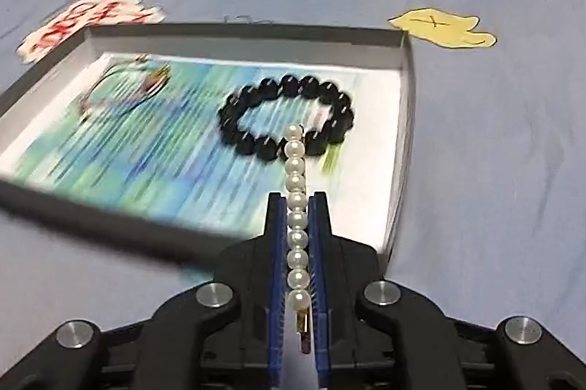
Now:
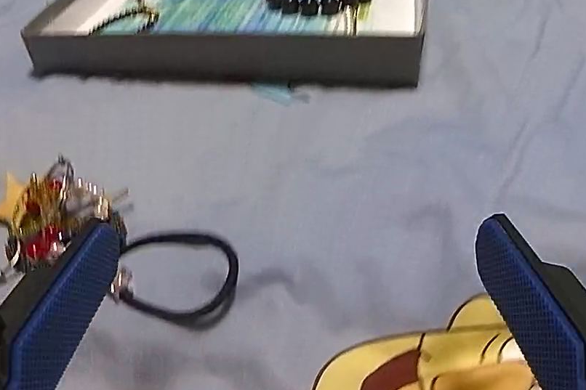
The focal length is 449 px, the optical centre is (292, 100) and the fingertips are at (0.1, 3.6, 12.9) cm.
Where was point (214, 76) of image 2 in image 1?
[142, 249]
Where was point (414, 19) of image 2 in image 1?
[390, 186]
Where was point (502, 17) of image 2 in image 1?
[502, 161]
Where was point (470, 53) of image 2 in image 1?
[457, 227]
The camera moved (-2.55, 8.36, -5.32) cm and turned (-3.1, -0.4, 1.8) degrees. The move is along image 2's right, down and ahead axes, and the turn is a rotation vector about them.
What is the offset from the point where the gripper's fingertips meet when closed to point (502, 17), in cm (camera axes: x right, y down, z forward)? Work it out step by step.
In image 1: (502, 161)
Lens distortion: too large to triangulate
Depth by eye ≈ 29.7 cm
Right of the camera ≈ 15.3 cm
Down from the camera ≈ -6.0 cm
Offset = (right, down, depth) - fingertips = (15.3, -6.0, 29.7) - (0.1, 3.6, 12.9) = (15.2, -9.6, 16.8) cm
If I closed now, would that point be between the fingertips? no
